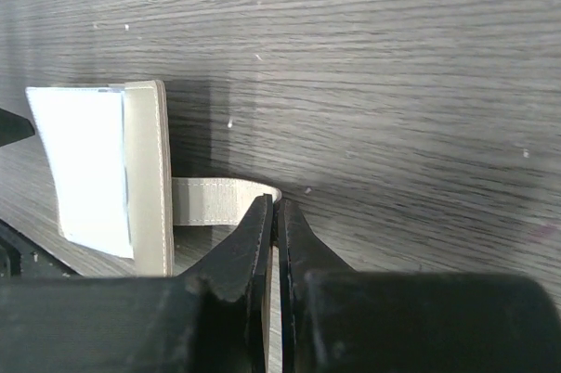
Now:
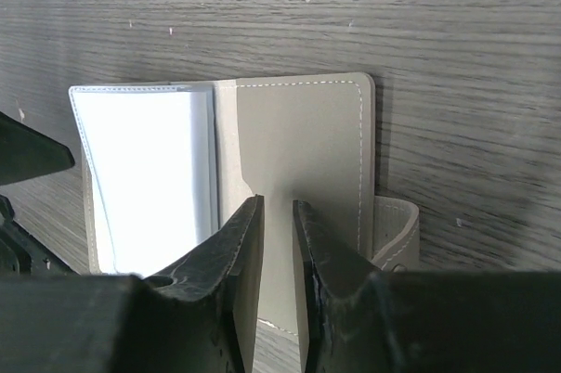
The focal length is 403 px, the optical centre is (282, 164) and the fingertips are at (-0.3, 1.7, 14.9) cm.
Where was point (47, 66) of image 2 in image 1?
[29, 72]
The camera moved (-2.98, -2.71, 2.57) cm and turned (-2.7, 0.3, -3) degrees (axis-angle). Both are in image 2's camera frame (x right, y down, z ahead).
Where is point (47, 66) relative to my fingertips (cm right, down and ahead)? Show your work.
Same point in image 1: (29, 72)
Lens distortion: small
Corrected for the turn = (29, 72) rotated by (2.7, -0.3, 3) degrees = (29, 38)
Disparity in y = 38 - 66 = -28 px
Pixels from centre = 38 - 164 = -126 px
Depth = (focal length * move down - pixels from centre * move ahead) / disparity = (403 * (-2.71) - (-126) * 2.57) / (-28) = (-1092.13 - (-323.82)) / (-28) = -768.31 / (-28) = 27.4 cm
Right of the camera: about -16.2 cm
Down from the camera: about -6.8 cm
From the fingertips = (right, down, depth) - fingertips = (-16.2, -6.8, 27.4) - (-0.3, 1.7, 14.9) = (-15.9, -8.5, 12.5) cm
Between the fingers? no
